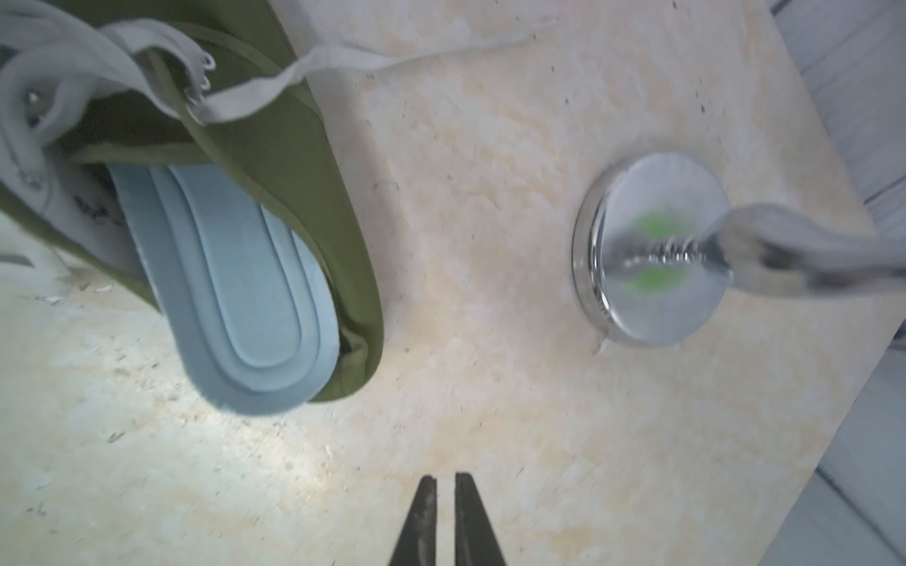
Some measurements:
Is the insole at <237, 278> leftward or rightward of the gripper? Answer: left
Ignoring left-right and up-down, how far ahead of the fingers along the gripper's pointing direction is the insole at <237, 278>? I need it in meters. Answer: 0.074
